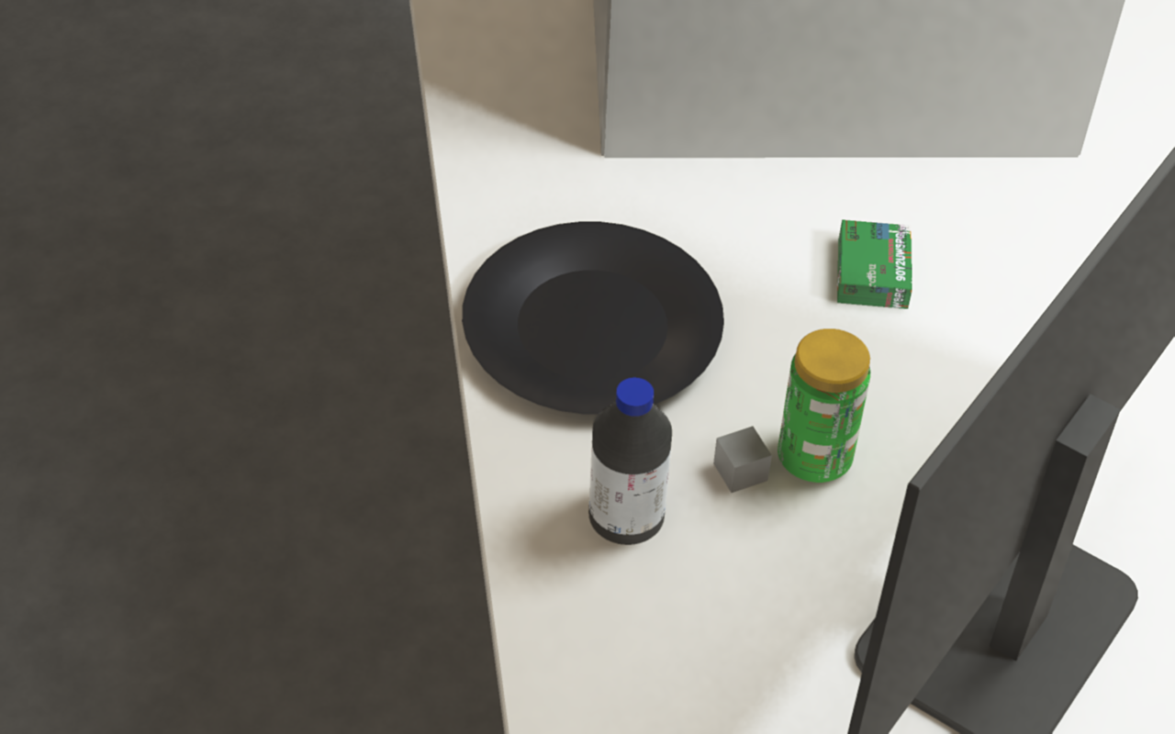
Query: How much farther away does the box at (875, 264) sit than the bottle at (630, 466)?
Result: Around 0.3 m, I think.
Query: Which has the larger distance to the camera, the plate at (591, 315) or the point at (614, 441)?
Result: Looks like the plate at (591, 315).
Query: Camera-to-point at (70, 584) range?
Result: It's 2.5 m away.
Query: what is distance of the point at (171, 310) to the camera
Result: The camera is 2.8 m from the point at (171, 310).
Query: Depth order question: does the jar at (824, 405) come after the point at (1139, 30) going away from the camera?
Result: No
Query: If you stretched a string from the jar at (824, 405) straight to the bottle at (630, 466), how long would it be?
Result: It comes to 0.2 m.
